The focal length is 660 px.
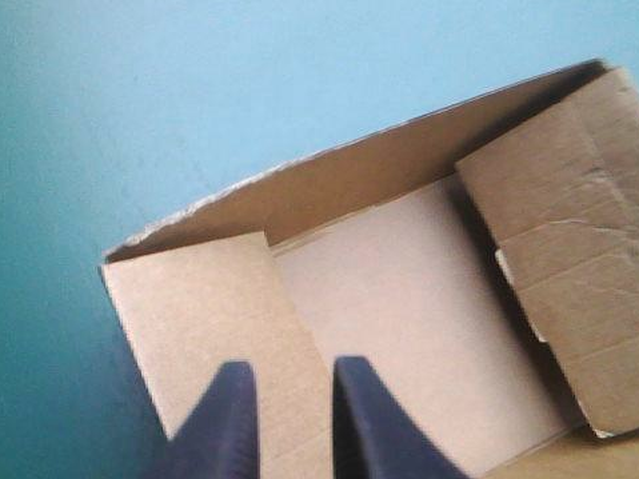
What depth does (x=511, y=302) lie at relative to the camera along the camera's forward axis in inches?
17.25

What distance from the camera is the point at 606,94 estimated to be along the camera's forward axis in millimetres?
348

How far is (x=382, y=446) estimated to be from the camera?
0.283ft

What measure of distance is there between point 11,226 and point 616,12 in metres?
0.47

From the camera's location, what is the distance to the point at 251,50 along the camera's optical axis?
46.5 cm

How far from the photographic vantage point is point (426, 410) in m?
0.41

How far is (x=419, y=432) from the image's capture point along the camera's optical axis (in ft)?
0.30

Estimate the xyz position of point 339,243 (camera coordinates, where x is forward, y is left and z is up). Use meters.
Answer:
(0.429, -0.013, -0.003)

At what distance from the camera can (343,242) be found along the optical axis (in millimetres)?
430

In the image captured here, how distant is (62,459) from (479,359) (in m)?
0.26

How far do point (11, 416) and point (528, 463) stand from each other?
30.3 centimetres

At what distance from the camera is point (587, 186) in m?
0.36

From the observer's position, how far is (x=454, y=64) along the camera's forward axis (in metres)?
0.49

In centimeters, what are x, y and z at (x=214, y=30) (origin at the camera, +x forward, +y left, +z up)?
(46.5, 7.5, 14.9)

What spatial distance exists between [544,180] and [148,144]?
0.816 ft

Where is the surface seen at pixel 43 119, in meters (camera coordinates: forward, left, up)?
(0.430, 0.183, 0.080)

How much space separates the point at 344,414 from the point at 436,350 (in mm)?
334

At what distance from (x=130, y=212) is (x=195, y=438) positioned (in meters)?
0.35
